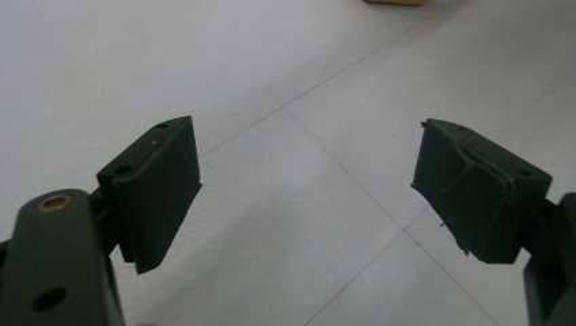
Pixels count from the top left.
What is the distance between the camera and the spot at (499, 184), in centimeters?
6.9 cm
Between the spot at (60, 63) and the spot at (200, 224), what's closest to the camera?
the spot at (200, 224)
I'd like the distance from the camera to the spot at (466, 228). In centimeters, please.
8.1 cm
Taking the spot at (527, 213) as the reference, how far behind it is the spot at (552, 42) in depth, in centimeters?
13.8 cm
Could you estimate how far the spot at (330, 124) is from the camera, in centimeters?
16.6 cm
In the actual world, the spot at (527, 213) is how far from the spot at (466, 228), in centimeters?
1.5 cm
